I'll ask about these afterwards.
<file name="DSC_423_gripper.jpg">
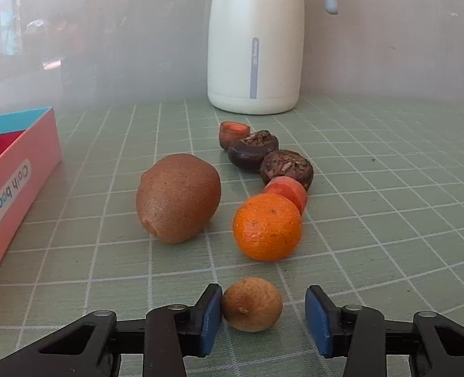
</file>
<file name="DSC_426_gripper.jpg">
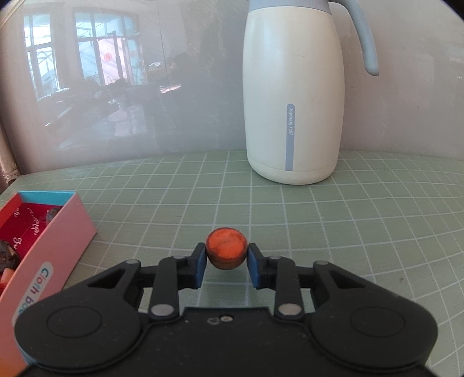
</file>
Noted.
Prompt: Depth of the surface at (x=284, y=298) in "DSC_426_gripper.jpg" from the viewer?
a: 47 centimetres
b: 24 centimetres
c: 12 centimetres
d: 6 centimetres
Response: d

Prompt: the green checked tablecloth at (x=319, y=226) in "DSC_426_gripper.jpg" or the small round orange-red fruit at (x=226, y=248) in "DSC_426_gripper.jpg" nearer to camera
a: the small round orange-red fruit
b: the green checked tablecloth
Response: a

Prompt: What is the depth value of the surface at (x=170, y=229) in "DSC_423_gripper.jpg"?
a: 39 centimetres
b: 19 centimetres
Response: b

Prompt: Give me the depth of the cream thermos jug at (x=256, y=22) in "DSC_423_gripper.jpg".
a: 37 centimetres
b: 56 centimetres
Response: a

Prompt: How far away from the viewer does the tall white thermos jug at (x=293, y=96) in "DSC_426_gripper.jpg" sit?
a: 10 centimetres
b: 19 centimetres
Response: b

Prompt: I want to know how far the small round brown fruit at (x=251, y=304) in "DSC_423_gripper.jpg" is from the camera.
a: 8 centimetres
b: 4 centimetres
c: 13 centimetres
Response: c

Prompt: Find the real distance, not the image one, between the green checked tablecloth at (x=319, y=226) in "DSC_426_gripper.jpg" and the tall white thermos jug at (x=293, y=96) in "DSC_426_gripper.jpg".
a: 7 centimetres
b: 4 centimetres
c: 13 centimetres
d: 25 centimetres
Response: c

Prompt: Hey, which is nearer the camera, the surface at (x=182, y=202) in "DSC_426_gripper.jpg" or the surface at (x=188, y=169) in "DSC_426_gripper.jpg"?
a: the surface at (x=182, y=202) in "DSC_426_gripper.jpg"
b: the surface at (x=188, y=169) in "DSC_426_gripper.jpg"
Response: a

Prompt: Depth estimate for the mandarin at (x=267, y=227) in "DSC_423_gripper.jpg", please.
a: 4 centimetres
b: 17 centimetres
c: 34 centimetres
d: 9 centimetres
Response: b

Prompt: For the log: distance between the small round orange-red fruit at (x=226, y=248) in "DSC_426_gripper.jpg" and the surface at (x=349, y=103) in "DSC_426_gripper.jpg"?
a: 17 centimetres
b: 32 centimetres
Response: b

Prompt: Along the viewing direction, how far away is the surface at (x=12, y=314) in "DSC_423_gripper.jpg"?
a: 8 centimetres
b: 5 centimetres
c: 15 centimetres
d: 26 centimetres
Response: c

